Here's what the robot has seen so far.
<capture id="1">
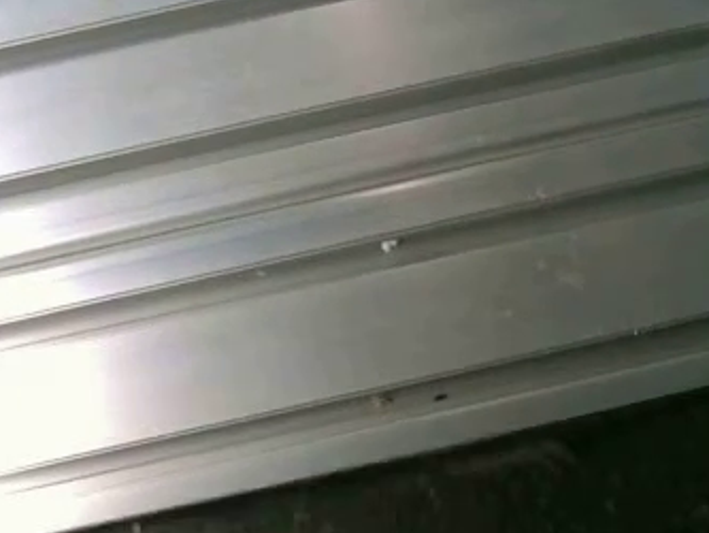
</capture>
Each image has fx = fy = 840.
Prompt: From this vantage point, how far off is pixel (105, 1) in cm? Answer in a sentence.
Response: Measured from the camera, pixel (105, 1) is 25.2 cm away.

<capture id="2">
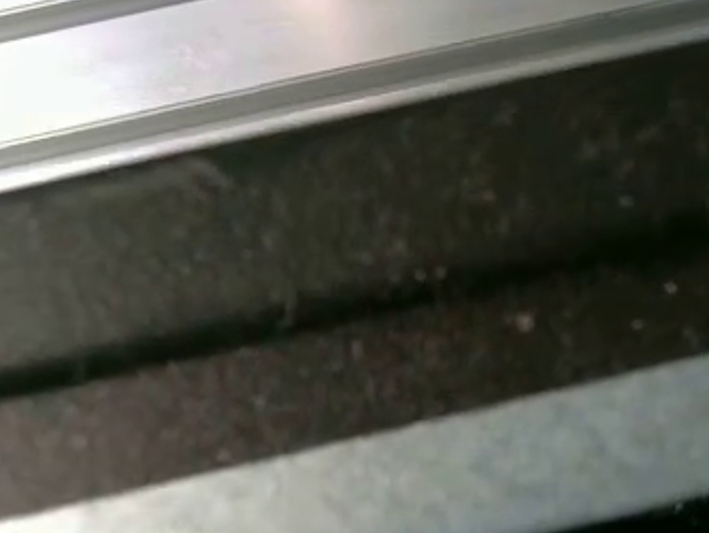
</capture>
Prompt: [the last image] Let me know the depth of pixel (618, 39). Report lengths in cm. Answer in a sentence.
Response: The distance from the camera to pixel (618, 39) is 22.0 cm.

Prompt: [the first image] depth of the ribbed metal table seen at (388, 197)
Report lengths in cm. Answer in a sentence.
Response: The camera sees the ribbed metal table seen at (388, 197) at a depth of 23.3 cm.

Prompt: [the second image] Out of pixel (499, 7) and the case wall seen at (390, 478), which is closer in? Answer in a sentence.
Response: Checking pixel (499, 7) against the case wall seen at (390, 478), the one with less depth is the case wall seen at (390, 478).

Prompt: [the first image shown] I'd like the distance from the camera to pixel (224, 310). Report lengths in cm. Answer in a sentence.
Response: The photo places pixel (224, 310) at a depth of 23.3 cm.

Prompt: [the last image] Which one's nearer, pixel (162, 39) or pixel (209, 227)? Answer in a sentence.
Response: Of pixel (162, 39) and pixel (209, 227), the shallower in depth is pixel (209, 227).

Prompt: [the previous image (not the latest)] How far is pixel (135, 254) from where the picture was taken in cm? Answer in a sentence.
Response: The camera's distance to pixel (135, 254) comes out to 23.7 cm.

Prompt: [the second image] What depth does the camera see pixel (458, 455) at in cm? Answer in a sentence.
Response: The z-distance from the camera to pixel (458, 455) is 3.3 cm.

